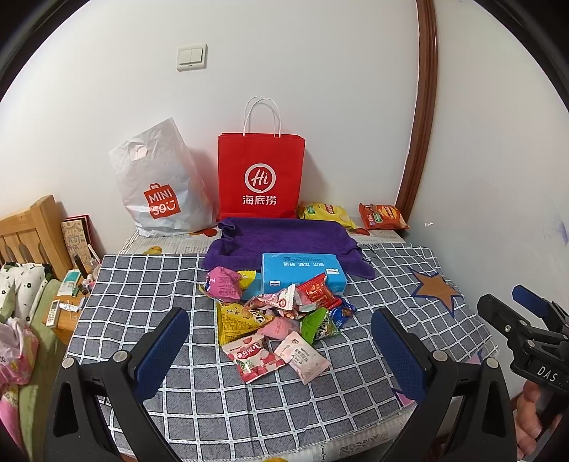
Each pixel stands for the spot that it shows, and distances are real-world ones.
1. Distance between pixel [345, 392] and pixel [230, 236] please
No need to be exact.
447 mm.
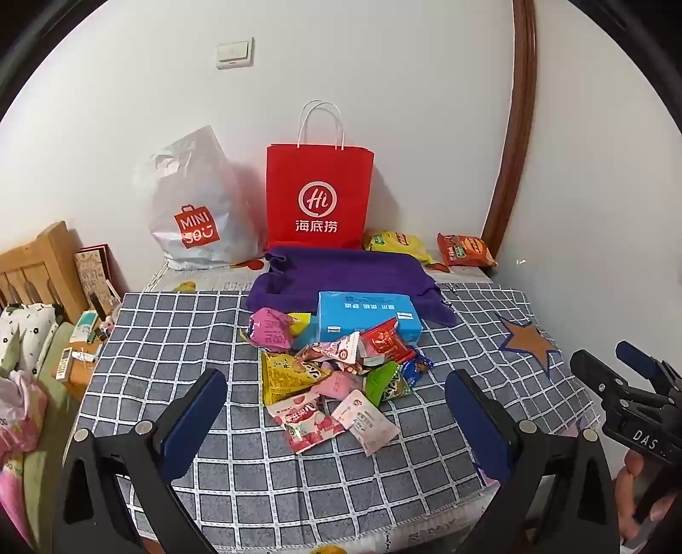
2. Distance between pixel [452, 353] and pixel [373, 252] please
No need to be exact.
319 mm.
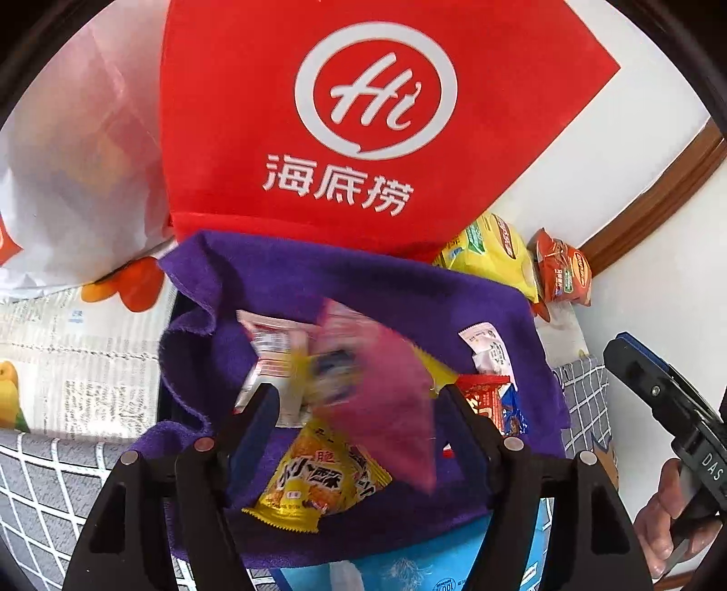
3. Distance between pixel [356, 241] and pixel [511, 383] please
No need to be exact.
199 mm.
